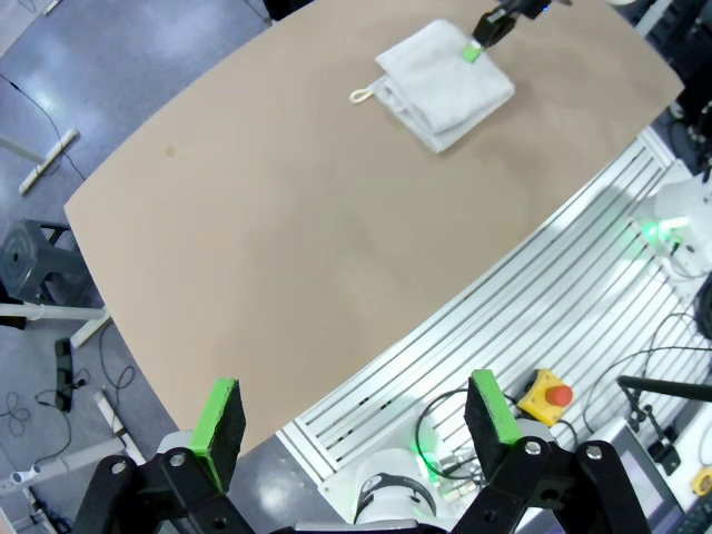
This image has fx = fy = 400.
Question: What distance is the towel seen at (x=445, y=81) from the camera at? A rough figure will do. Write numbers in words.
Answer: twenty-three inches

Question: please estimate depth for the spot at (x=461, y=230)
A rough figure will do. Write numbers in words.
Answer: twenty-three inches

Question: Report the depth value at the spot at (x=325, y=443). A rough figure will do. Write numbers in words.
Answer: twenty-eight inches

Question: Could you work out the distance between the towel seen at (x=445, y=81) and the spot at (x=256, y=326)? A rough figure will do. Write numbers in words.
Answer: nineteen inches

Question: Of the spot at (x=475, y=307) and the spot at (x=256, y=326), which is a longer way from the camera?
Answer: the spot at (x=475, y=307)

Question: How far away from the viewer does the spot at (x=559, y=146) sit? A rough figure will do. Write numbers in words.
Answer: twenty-three inches

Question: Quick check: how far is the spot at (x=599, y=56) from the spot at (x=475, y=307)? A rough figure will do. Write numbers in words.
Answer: twenty-two inches

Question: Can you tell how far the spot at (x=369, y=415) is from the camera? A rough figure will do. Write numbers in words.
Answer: twenty-eight inches

